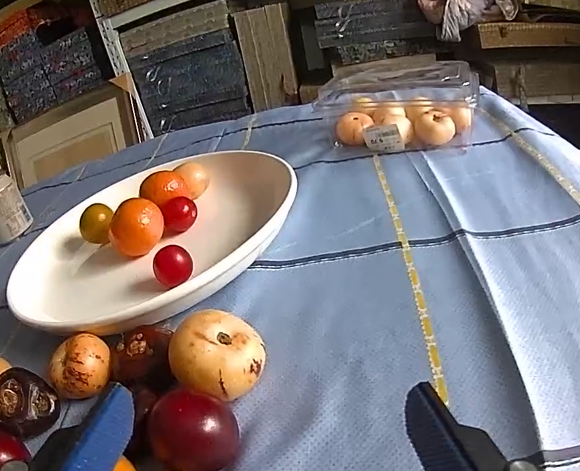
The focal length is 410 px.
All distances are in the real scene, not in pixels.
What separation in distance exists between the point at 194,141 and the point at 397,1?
0.956 metres

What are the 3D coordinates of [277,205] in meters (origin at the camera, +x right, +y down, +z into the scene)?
(-0.009, -0.022, 0.304)

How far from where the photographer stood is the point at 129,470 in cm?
13.7

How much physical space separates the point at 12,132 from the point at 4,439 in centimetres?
165.0

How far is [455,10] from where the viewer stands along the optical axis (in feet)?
3.275

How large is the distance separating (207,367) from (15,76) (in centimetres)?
178.7

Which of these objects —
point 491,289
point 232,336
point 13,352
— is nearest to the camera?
point 232,336

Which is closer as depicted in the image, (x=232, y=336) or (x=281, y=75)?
(x=232, y=336)

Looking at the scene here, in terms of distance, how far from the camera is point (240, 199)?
363mm

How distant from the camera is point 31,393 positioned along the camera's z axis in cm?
18.6

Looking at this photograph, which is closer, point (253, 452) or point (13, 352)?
point (253, 452)

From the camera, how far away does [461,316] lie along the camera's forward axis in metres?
0.204

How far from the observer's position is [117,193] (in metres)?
0.409

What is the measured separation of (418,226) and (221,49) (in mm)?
1207

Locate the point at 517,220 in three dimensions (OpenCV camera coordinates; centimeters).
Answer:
(16.6, -1.5, 26.4)

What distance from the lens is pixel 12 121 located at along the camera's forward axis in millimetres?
1448

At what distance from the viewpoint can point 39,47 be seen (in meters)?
1.288

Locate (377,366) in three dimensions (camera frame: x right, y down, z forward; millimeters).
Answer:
(44, 64, 190)

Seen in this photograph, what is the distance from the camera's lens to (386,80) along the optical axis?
436 millimetres

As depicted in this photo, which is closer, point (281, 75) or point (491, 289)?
point (491, 289)

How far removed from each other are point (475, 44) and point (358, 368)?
1205 millimetres

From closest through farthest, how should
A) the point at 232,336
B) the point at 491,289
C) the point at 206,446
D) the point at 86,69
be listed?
the point at 206,446
the point at 232,336
the point at 491,289
the point at 86,69

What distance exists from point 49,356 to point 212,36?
1253 millimetres
